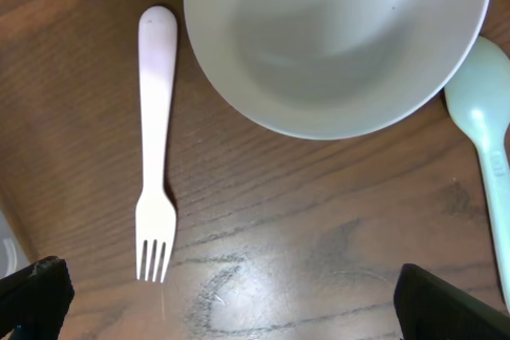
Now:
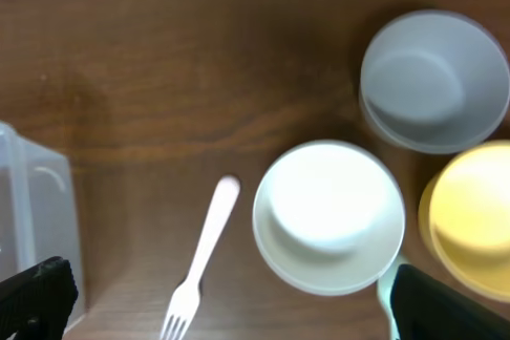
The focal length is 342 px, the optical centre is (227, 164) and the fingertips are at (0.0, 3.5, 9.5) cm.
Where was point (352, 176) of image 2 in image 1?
out of view
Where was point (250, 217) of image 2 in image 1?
[195, 60]
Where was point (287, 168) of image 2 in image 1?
out of view
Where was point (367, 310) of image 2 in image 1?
[438, 145]
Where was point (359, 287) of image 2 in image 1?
[416, 105]
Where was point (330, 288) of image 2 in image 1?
[367, 130]
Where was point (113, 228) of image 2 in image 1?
[23, 149]
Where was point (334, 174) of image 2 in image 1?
out of view
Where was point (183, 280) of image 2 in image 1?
[141, 189]
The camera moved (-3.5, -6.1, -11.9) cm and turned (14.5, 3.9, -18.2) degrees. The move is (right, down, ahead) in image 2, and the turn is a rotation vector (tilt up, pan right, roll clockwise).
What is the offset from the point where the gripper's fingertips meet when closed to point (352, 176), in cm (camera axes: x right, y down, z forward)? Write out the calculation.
In image 1: out of view, so can't triangulate
Depth by eye: about 30.6 cm
Right of the camera = (x - centre x) * depth / focal length = (352 - 227) * 30.6 / 342 = 11.2 cm
Down from the camera = (y - centre y) * depth / focal length = (176 - 164) * 30.6 / 342 = 1.1 cm
From the fingertips = (right, down, depth) - fingertips = (11.2, 1.1, 30.6) - (0.0, 3.5, 9.5) = (11.2, -2.4, 21.1) cm
Between the fingers? no
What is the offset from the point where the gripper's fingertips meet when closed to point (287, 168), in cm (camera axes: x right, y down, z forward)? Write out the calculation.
In image 1: out of view, so can't triangulate
Depth by eye: about 28.8 cm
Right of the camera = (x - centre x) * depth / focal length = (287 - 227) * 28.8 / 342 = 5.1 cm
Down from the camera = (y - centre y) * depth / focal length = (168 - 164) * 28.8 / 342 = 0.3 cm
From the fingertips = (right, down, depth) - fingertips = (5.1, 0.3, 28.8) - (0.0, 3.5, 9.5) = (5.1, -3.2, 19.3) cm
Between the fingers? no
